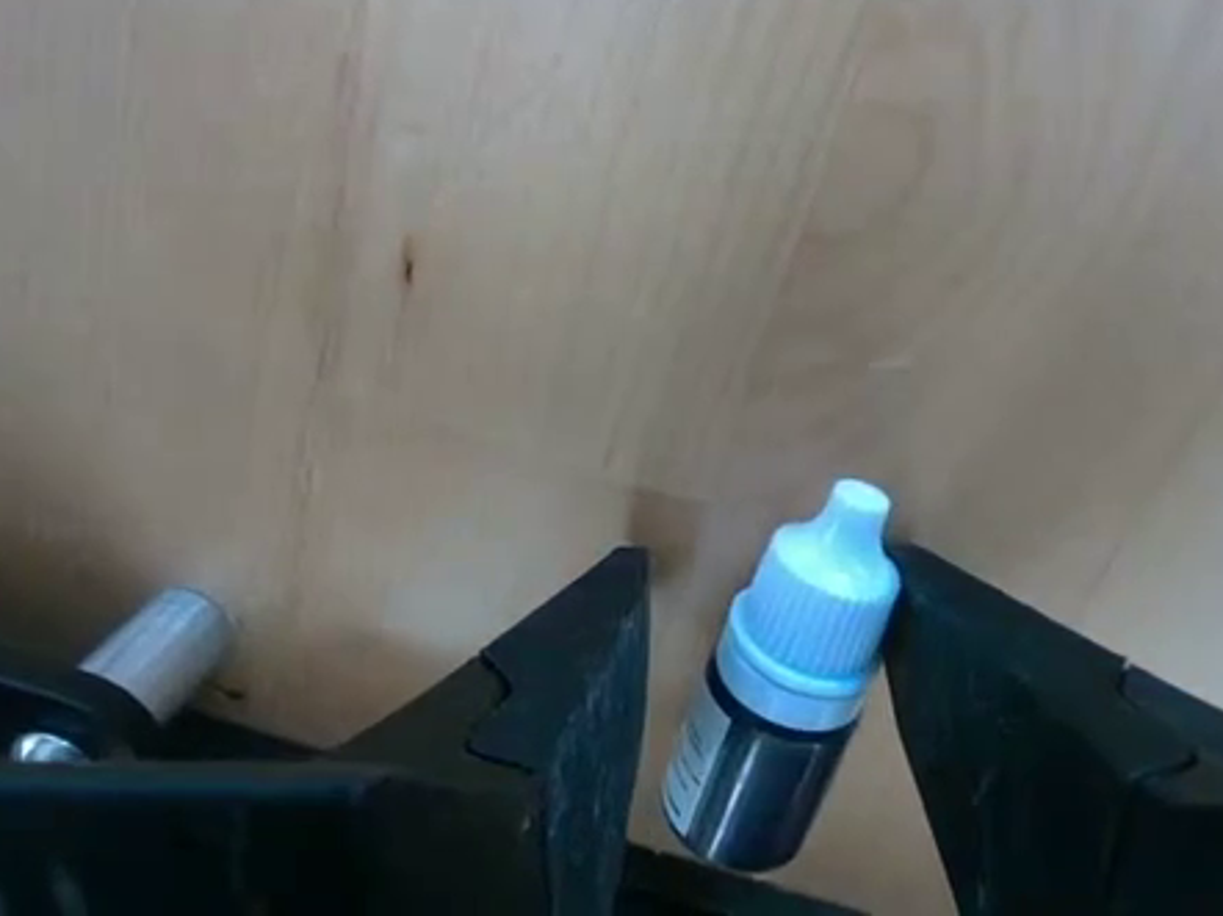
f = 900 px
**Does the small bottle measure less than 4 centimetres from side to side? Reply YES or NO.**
YES

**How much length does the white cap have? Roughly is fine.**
Around 3 centimetres long.

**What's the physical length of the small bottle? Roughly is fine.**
Around 5 centimetres long.

